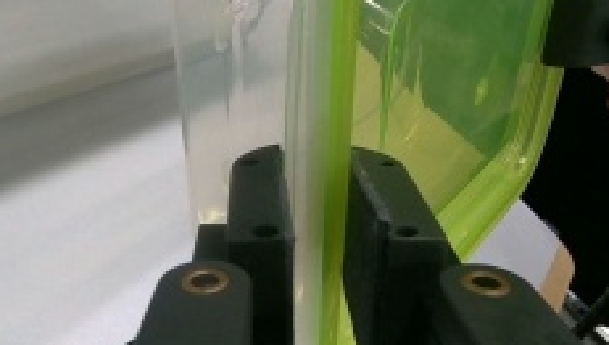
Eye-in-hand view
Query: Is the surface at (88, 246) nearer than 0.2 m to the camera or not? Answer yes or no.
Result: No.
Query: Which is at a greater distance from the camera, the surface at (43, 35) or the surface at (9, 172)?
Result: It's the surface at (43, 35).
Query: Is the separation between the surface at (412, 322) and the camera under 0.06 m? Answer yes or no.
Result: No.
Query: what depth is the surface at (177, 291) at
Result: Close to 0.071 m.
